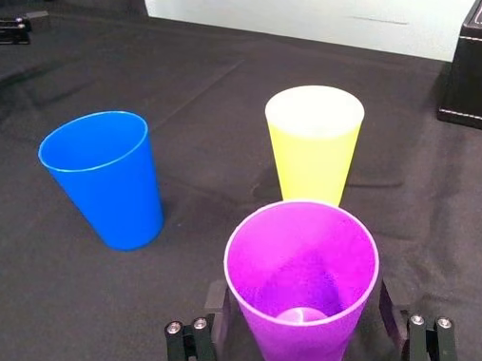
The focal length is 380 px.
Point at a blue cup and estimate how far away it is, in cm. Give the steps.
Pixel: (99, 156)
Endpoints: (75, 119), (161, 227)
Apparent span = sqrt((161 - 75)**2 + (227 - 119)**2) = 138 px
Real span ~ 9.4 cm
Depth = focal length * real span / apparent span = 380 * 9.4 / 138 = 25.9 cm
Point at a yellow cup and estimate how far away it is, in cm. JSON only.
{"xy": [314, 122], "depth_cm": 27.8}
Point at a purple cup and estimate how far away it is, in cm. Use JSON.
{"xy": [301, 259], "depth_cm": 19.9}
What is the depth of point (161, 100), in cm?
43.5
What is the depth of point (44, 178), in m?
0.332
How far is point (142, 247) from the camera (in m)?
0.267
